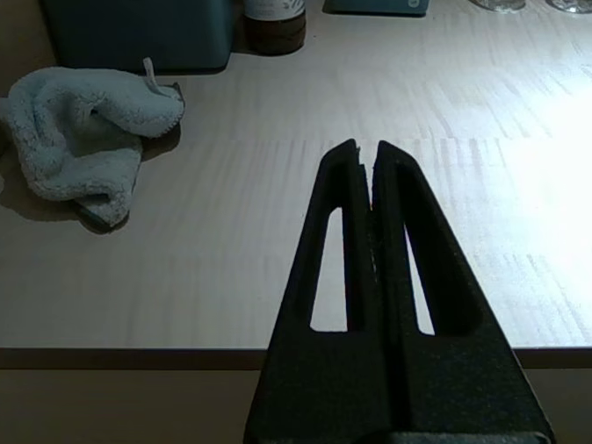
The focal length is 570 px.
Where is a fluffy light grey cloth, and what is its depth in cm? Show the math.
Position in the image: (77, 112)
Opposite edges: (40, 196), (111, 69)
Size in pixels = sqrt((111 - 40)^2 + (196 - 69)^2) = 145 px
Actual size ≈ 10.6 cm
Depth = focal length * actual size / size in pixels = 570 * 10.6 / 145 = 41.7 cm
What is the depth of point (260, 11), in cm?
54.9
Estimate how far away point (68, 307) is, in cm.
33.2
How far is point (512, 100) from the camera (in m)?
0.508
